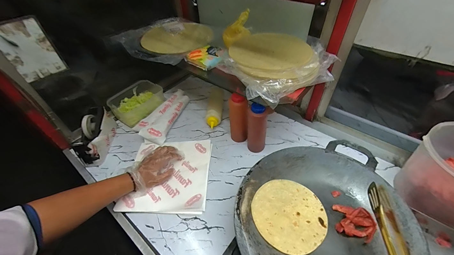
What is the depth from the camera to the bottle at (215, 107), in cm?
83.5
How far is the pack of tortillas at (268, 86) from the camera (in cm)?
53.4
